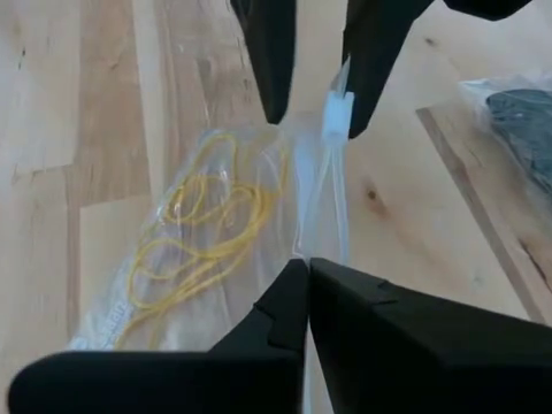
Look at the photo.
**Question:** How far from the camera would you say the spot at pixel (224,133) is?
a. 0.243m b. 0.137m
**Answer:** a

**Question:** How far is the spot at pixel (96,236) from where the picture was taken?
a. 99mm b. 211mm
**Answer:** b

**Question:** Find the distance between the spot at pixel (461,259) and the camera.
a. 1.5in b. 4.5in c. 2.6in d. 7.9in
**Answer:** d

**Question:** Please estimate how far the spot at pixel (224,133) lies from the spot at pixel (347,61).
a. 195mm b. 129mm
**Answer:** b

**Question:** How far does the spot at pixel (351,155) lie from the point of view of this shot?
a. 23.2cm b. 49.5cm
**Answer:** a

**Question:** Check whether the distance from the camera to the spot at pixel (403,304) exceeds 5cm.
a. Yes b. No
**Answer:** a

